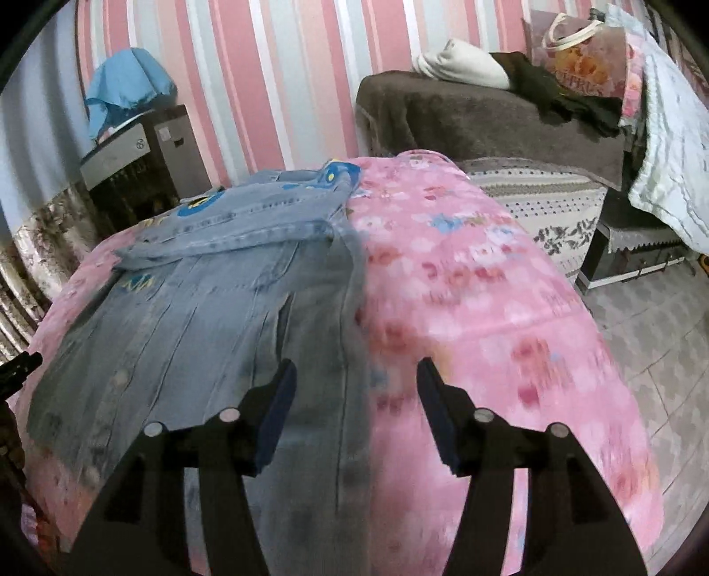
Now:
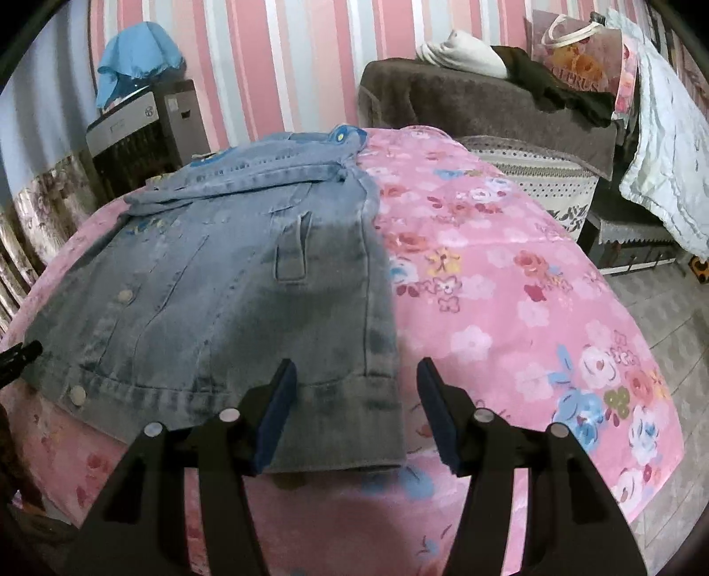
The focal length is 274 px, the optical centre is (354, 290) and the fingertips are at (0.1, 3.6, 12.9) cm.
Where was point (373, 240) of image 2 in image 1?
[356, 338]
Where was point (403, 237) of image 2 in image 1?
[390, 331]
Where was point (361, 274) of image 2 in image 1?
[338, 395]
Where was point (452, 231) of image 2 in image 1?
[446, 317]
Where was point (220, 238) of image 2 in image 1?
[206, 316]
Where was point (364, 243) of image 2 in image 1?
[345, 351]
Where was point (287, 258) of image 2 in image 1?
[264, 363]
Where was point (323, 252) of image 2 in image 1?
[303, 359]
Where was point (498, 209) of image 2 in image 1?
[500, 274]
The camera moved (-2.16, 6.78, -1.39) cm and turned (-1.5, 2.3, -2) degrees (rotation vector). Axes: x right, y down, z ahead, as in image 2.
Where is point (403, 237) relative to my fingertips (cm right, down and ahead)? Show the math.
Match in image 1: (390, 331)
Lens distortion: small
Corrected for the turn = (390, 331) rotated by (1.5, -2.3, 2) degrees = (377, 325)
Parallax in y = 325 - 237 = 88 px
Pixels from centre = 325 - 290 = 35 px
Depth = (focal length * move down - pixels from centre * move ahead) / parallax = (274 * 6.78 - 35 * (-1.39)) / 88 = (1857.72 - (-48.65)) / 88 = 1906.37 / 88 = 21.7 cm
Right of the camera: about 4.0 cm
Down from the camera: about -4.3 cm
From the fingertips = (right, down, depth) - fingertips = (4.0, -4.3, 21.7) - (0.1, 3.6, 12.9) = (3.9, -7.9, 8.8) cm
Between the fingers? no
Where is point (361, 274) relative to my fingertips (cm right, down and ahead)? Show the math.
Match in image 1: (338, 395)
Lens distortion: small
Corrected for the turn = (338, 395) rotated by (1.5, -2.3, 2) degrees = (324, 386)
Parallax in y = 386 - 274 = 112 px
Pixels from centre = 386 - 290 = 96 px
Depth = (focal length * move down - pixels from centre * move ahead) / parallax = (274 * 6.78 - 96 * (-1.39)) / 112 = (1857.72 - (-133.44)) / 112 = 1991.16 / 112 = 17.8 cm
Right of the camera = (x - centre x) * depth / focal length = (361 - 354) * 17.8 / 274 = 0.5 cm
Down from the camera = (y - centre y) * depth / focal length = (274 - 290) * 17.8 / 274 = -1.0 cm
From the fingertips = (right, down, depth) - fingertips = (0.5, -1.0, 17.8) - (0.1, 3.6, 12.9) = (0.4, -4.6, 4.9) cm
Between the fingers? no
